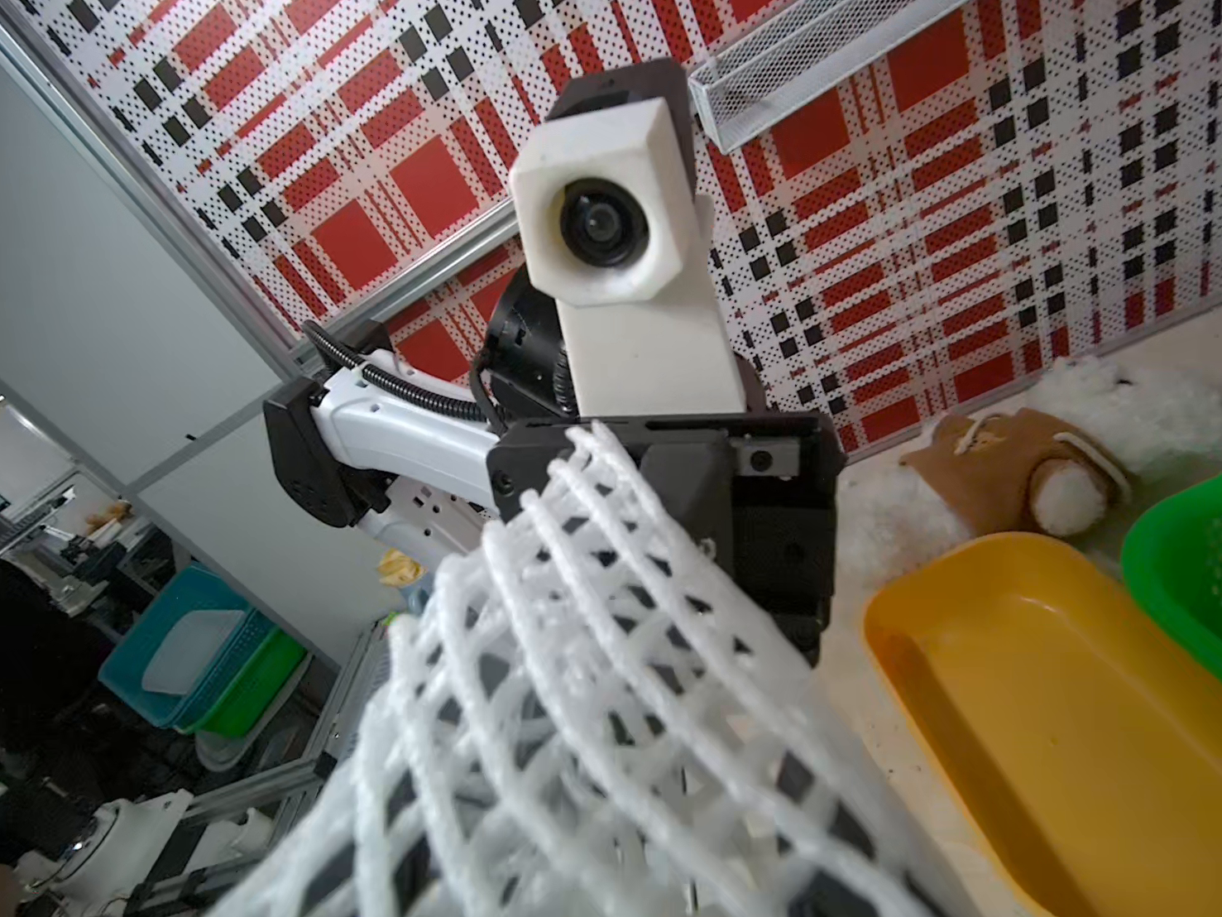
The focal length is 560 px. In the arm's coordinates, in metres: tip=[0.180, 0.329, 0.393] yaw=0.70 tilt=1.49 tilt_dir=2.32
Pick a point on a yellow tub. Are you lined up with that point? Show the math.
Yellow tub: at (1164, 829)
Where the gripper would land, going straight down: (597, 796)
Gap right in the image ≈ 0.181 m
Gap up in the image ≈ 0.125 m (measured in the arm's xy plane; from this camera angle, the point appears below the landing spot)
Image right, in the arm's axes = (cos(yaw), sin(yaw)) = (cos(0.70), sin(0.70)) = (0.765, 0.644)
Image up, in the arm's axes = (-sin(yaw), cos(yaw)) = (-0.644, 0.765)
Move = gap right · image right + gap up · image up = 0.181 · (0.765, 0.644) + 0.125 · (-0.644, 0.765) = (0.058, 0.212) m
Target = tip + move = (0.180, 0.329) + (0.058, 0.212) = (0.238, 0.541) m
Length of the move = √(0.058² + 0.212²) = 0.220 m
Lined up (within 0.02 m)? 0.220 ≥ 0.02, so no
